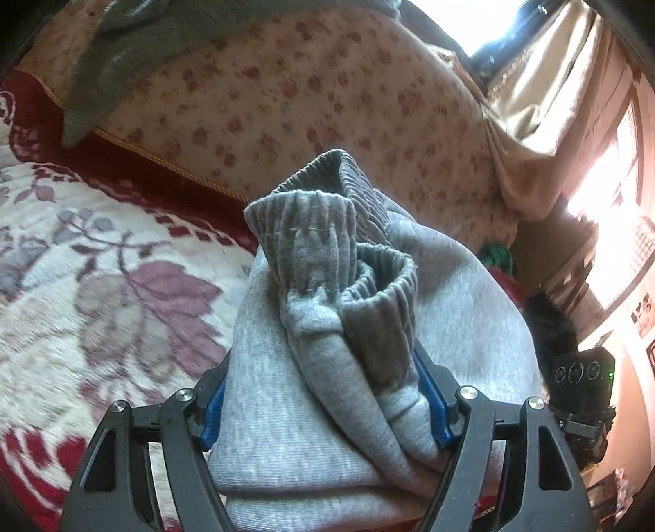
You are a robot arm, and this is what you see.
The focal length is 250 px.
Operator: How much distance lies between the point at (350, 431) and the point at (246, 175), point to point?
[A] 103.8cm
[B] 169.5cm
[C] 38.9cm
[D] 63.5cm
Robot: [C]
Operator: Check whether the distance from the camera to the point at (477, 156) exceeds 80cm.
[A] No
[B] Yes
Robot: [A]
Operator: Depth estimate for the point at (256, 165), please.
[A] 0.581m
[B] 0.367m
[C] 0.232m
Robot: [B]
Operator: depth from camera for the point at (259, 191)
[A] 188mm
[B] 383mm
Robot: [B]
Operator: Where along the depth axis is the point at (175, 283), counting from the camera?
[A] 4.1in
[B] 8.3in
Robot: [B]
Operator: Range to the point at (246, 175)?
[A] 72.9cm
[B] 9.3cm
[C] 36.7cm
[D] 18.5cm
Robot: [C]
